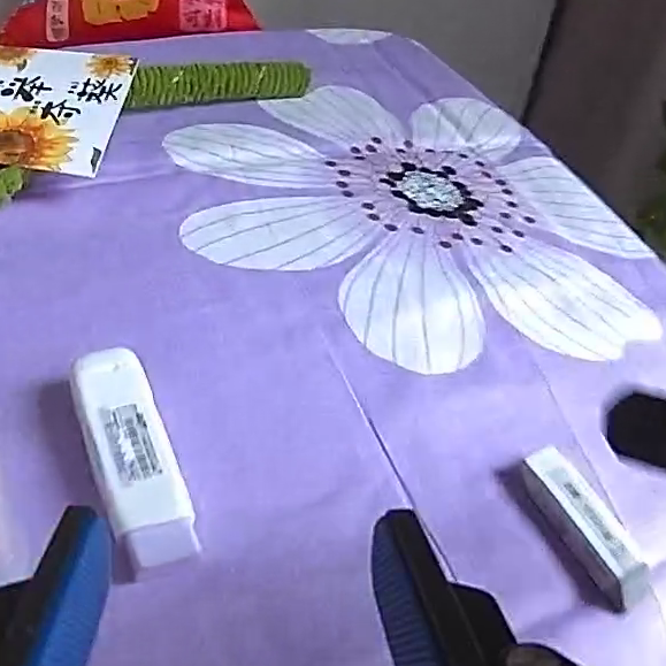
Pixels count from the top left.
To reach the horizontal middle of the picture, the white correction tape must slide right.
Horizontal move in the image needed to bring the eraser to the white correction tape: left.
